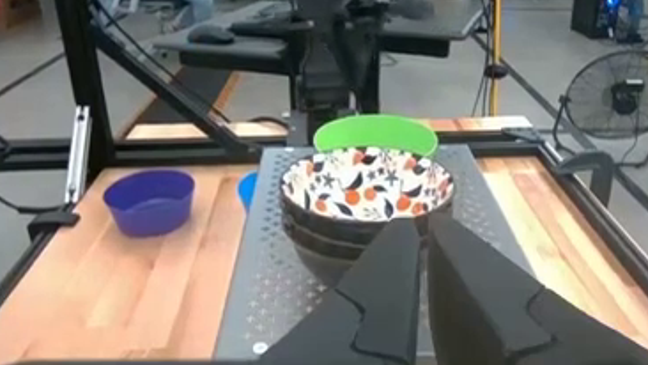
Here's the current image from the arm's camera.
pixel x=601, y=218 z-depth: 0.755 m
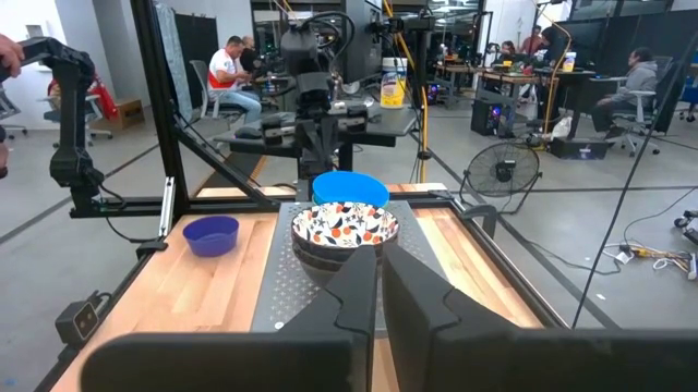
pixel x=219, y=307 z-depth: 0.610 m
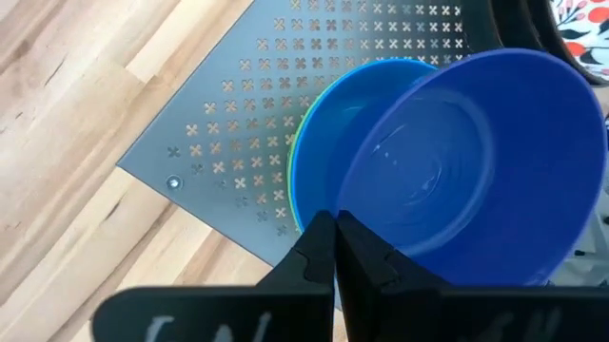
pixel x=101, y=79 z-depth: 0.284 m
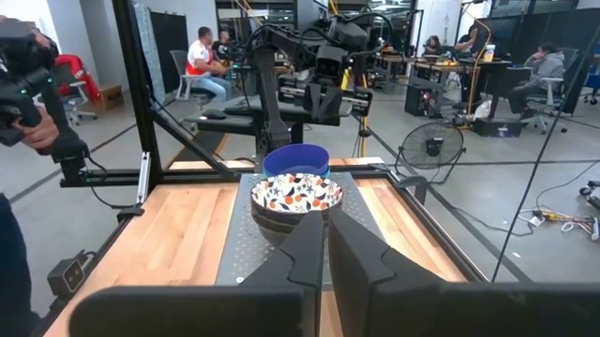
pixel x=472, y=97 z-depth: 4.507 m
